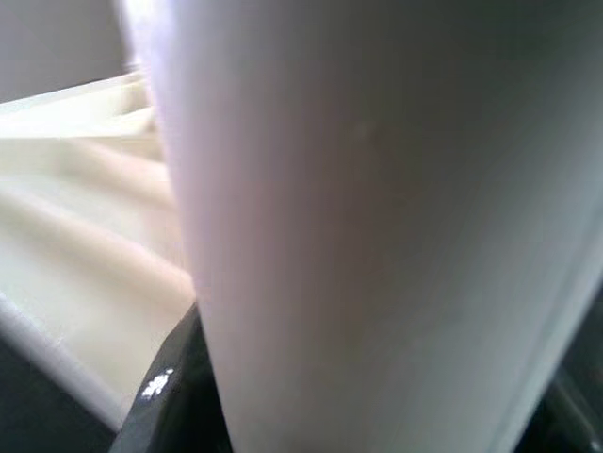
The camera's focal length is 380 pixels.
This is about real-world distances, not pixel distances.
<question>Compute the norm of the vector from point column 484, row 222 to point column 135, row 419. Answer in a sentence.</question>
<answer>I'd say 5.9 cm.</answer>
<question>need distance point column 484, row 86 to point column 562, row 146
Answer in a sentence.</question>
<answer>My estimate is 1.7 cm.</answer>
<question>Distance of point column 484, row 222 from the lens? Answer in a sentence.</question>
<answer>Point column 484, row 222 sits about 5.3 cm away.</answer>
<question>depth from camera for point column 484, row 86
Tell me briefly.</question>
<answer>Looks like 4.6 cm.</answer>
